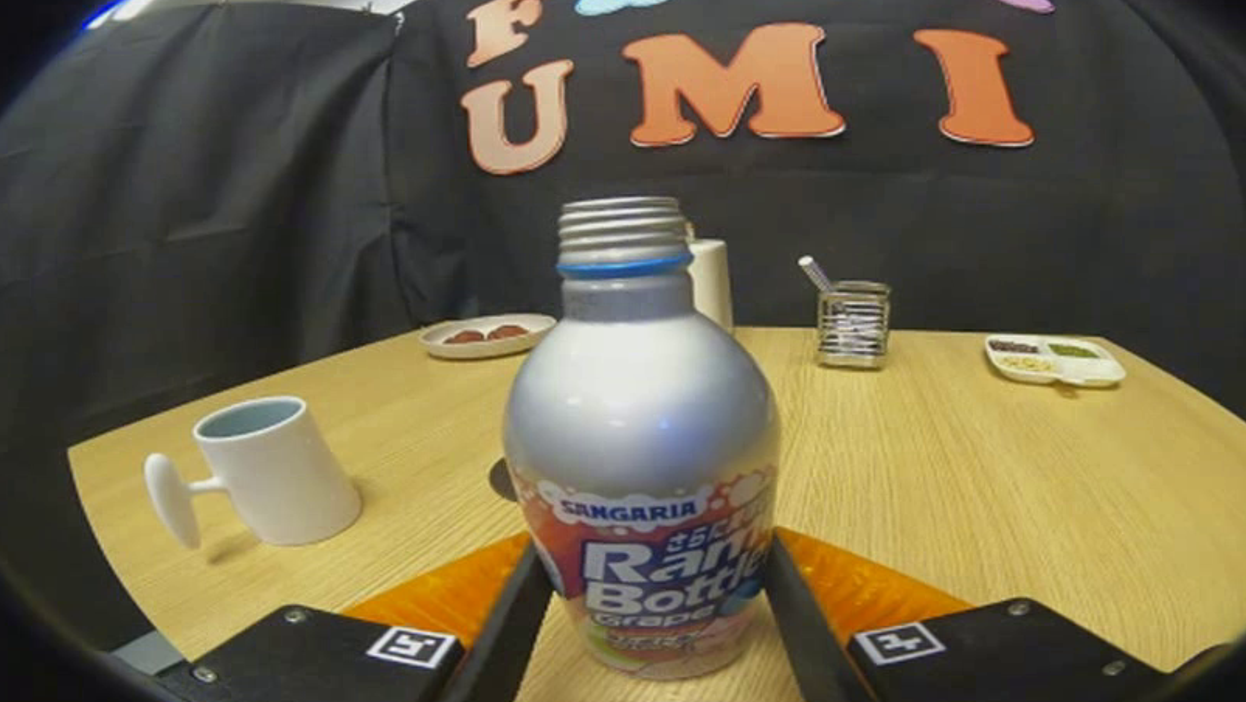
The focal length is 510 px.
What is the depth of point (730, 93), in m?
0.696
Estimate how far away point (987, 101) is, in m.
0.538
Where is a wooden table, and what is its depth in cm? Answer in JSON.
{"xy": [1034, 480], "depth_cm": 23.4}
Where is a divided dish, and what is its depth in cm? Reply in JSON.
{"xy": [1055, 357], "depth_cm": 40.5}
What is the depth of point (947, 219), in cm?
64.9
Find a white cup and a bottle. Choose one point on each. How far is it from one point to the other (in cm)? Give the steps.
White cup: pixel (273, 469), depth: about 20.7 cm
Bottle: pixel (643, 448), depth: about 9.4 cm
Offset in the image plane: about 19.7 cm
Depth offset = 20.7 - 9.4 = 11.3 cm
Total distance = sqrt(offset in the image plane^2 + depth offset^2) = sqrt(19.7^2 + 11.3^2) = 22.7 cm
